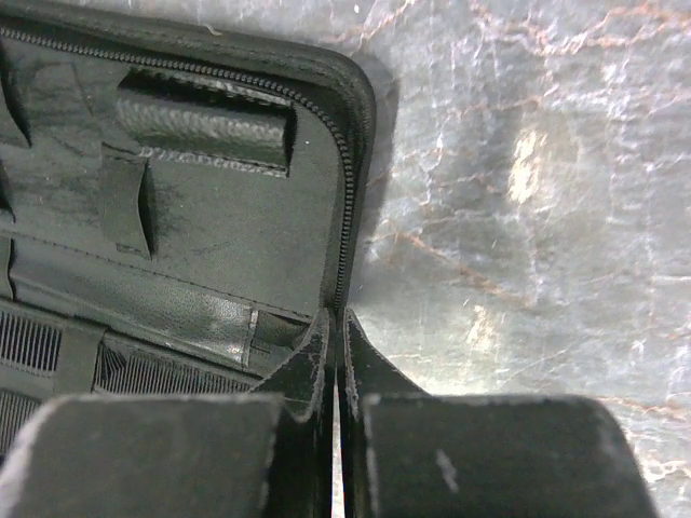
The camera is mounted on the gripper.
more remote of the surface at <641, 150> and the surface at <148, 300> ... surface at <148, 300>
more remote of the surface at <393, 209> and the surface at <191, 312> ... surface at <191, 312>
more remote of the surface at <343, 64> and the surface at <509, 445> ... surface at <343, 64>
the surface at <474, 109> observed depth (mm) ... 120
